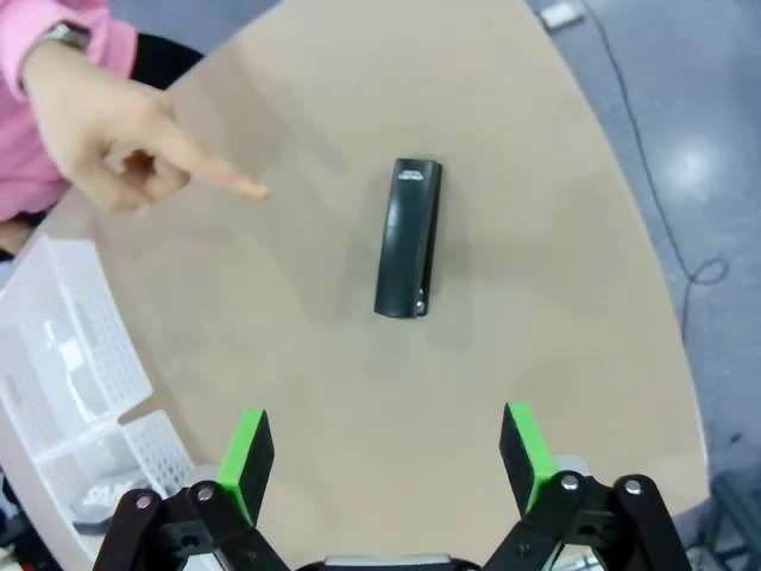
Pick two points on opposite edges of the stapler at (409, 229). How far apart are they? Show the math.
Real size ≈ 10.9 cm
Edge pixels: (399, 318), (417, 160)
Size in pixels = √((417 − 399)² + (318 − 160)²) = 159 px
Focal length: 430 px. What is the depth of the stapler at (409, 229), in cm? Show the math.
Depth = focal length × real size ÷ size in pixels = 430 × 10.9 ÷ 159 = 29.5 cm
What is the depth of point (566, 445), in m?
0.33
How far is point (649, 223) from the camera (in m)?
1.09
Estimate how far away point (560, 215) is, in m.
0.30
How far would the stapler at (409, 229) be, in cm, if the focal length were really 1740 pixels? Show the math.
Depth = focal length × real size ÷ size in pixels = 1740 × 10.9 ÷ 159 = 119.3 cm
